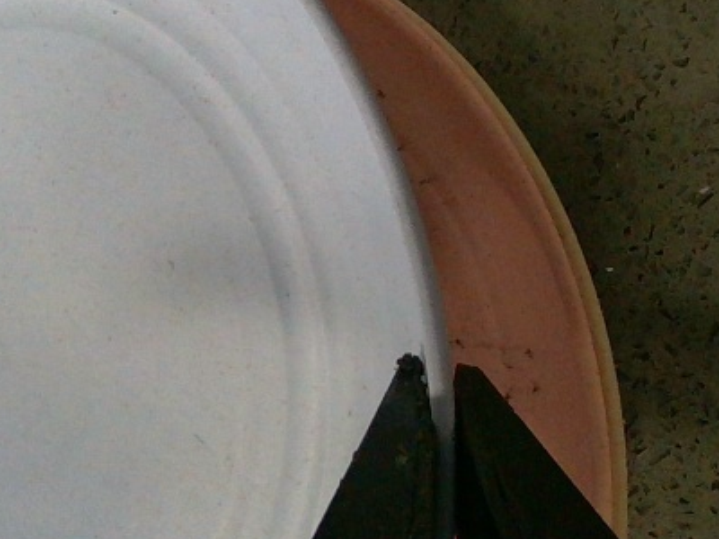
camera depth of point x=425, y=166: 0.13 m
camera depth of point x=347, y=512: 0.07 m
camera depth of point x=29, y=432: 0.15 m
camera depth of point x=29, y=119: 0.14 m
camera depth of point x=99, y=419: 0.14 m
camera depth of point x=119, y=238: 0.13 m
